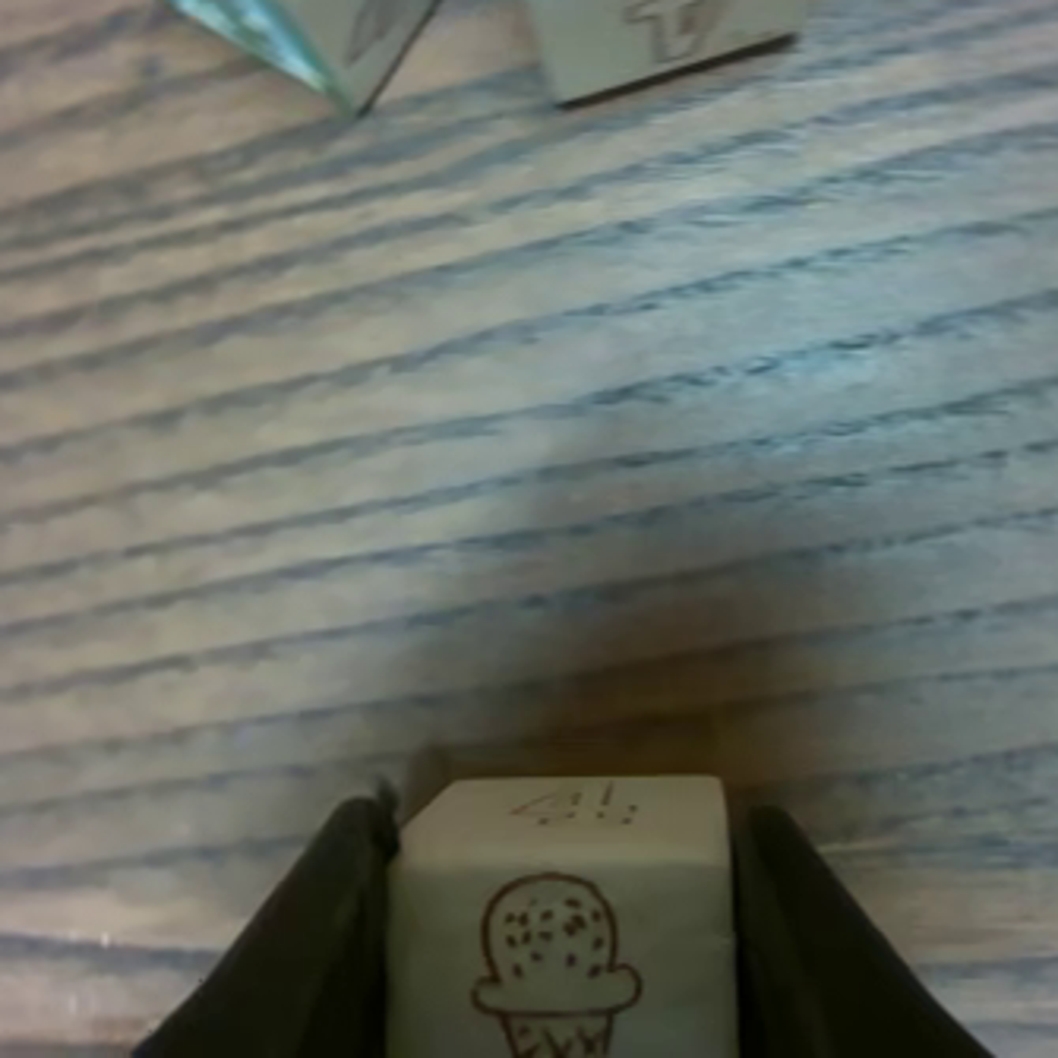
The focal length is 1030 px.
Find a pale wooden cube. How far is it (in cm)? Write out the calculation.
Location: (560, 879)
Opposite edges: (390, 917), (731, 917)
Span in pixels = 731 - 390 = 341 px
Physical span ~ 2.8 cm
Depth = focal length * physical span / span in pixels = 1030 * 2.8 / 341 = 8.5 cm
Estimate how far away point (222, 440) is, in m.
0.124
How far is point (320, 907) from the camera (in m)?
0.073
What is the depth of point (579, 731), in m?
0.117
